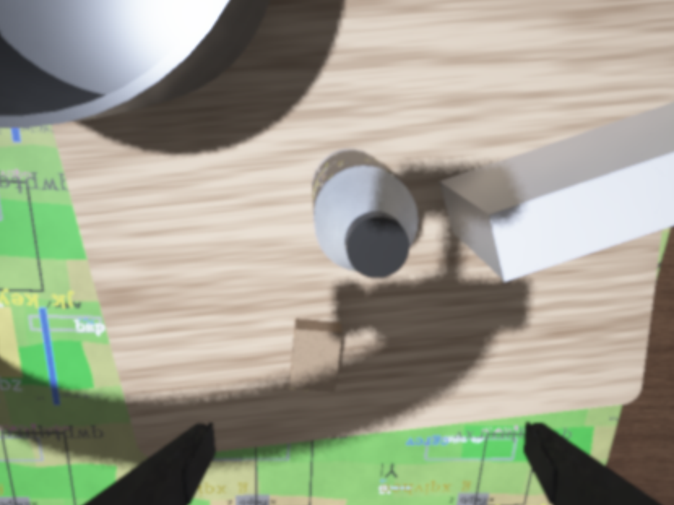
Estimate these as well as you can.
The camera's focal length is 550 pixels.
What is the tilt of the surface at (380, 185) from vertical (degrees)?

Roughly 25 degrees.

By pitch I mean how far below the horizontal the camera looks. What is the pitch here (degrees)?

Roughly 74 degrees.

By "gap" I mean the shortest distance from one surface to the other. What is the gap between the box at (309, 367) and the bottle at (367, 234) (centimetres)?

Roughly 8.2 cm.

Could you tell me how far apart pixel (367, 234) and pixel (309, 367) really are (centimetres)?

Roughly 21.4 cm.

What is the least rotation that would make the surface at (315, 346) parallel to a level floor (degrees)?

Roughly 0 degrees.

